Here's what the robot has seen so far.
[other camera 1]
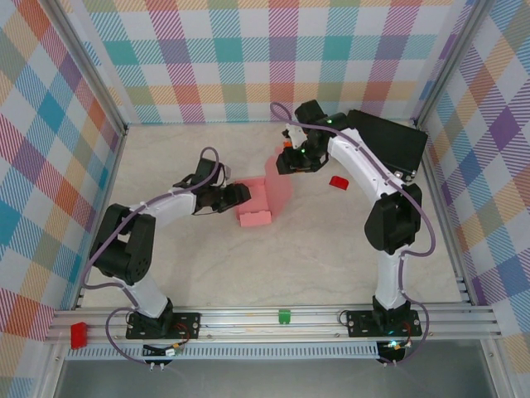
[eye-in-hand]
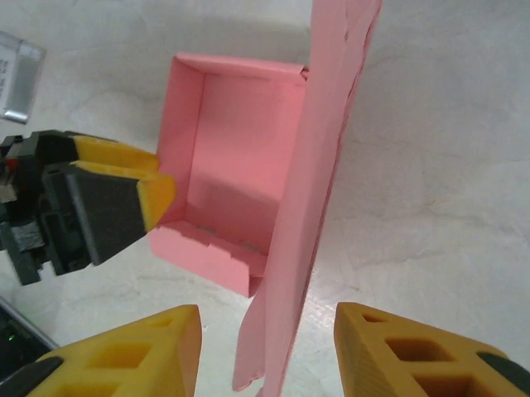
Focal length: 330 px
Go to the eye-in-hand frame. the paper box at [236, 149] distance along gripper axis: 21 centimeters.
